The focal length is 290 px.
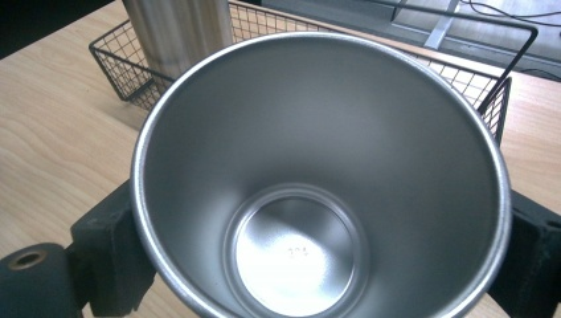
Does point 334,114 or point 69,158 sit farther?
point 69,158

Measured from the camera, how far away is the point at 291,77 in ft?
0.30

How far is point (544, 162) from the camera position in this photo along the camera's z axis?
0.915ft

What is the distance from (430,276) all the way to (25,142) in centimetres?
41.4

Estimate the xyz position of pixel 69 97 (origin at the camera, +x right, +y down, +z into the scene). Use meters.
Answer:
(-0.271, -0.079, 0.368)

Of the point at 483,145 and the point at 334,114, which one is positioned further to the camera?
the point at 334,114

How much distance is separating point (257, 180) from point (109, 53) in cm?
25.0

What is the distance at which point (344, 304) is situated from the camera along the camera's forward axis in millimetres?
98

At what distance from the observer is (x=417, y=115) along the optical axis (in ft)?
0.28

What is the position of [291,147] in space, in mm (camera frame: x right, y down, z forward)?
(4, -4, 108)

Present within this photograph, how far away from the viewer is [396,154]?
0.305 feet

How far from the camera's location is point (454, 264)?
2.72 inches

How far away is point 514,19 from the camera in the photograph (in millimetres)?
1605

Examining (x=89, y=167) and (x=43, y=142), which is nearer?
(x=89, y=167)

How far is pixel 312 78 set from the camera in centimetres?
9.2

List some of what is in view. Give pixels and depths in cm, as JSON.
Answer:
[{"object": "cup", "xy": [318, 172], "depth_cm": 11.5}]

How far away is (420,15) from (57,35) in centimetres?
177.9
